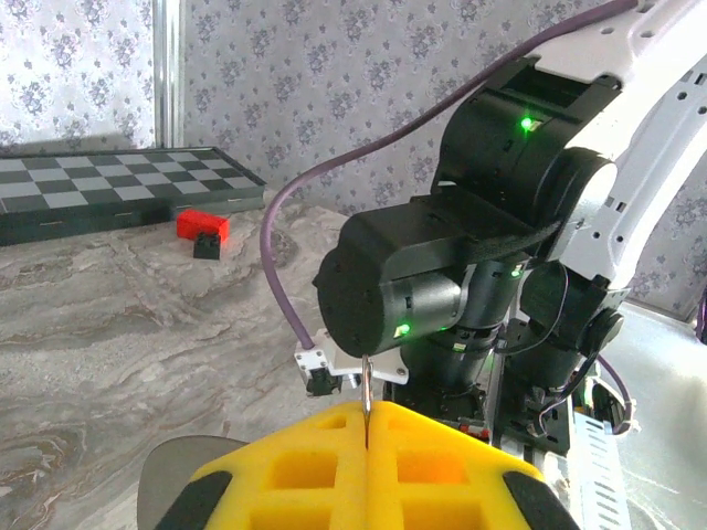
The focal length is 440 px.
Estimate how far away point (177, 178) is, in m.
0.64
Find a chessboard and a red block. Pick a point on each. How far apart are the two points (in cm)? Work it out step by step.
Chessboard: pixel (72, 193), depth ≈ 53.8 cm
Red block: pixel (192, 221), depth ≈ 56.9 cm
Difference across the image ≈ 14.4 cm
Depth difference = 56.9 − 53.8 = 3.1 cm
Total distance = √(difference across the image² + depth difference²) = √(14.4² + 3.1²) = 14.7 cm
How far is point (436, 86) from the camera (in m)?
0.70
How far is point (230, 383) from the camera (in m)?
0.39
